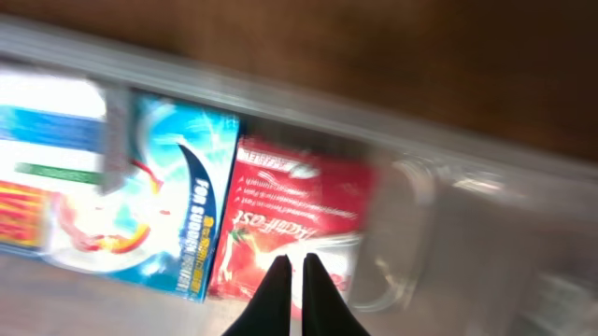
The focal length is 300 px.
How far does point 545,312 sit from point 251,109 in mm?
233

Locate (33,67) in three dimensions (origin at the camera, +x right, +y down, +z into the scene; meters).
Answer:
(-0.163, -0.062, 0.186)

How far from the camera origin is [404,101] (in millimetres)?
182

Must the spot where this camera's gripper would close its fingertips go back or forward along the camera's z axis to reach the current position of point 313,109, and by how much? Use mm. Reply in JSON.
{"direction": "forward", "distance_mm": 90}

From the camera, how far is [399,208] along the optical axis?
7.55 inches

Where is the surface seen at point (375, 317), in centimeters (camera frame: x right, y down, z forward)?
(5.3, 10.2, 20.3)

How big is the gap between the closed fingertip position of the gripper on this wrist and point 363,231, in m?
0.11

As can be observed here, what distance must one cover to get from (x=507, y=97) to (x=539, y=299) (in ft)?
0.44

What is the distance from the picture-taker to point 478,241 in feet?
0.64

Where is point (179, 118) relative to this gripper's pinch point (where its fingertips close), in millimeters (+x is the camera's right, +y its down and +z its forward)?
(-64, -62, 73)

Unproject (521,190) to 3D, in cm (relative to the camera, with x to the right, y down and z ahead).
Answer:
(14.1, 1.5, 18.8)

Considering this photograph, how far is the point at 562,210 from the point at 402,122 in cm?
11.7

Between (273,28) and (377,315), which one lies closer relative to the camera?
(273,28)

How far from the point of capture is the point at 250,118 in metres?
0.19

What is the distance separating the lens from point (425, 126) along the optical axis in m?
0.18

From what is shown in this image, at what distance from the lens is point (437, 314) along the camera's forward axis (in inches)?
7.95

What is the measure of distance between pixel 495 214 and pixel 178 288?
0.20m

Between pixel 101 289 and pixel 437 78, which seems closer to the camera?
pixel 437 78

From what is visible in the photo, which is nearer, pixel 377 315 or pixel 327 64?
pixel 327 64

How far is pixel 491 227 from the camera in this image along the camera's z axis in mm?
192

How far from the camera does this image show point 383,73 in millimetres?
180

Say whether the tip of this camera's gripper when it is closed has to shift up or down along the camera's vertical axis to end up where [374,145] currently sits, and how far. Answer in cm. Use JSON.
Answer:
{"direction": "up", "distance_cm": 4.8}

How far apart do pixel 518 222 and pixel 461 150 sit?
61mm

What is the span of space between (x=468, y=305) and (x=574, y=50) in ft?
0.56

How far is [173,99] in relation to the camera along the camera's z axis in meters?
0.19
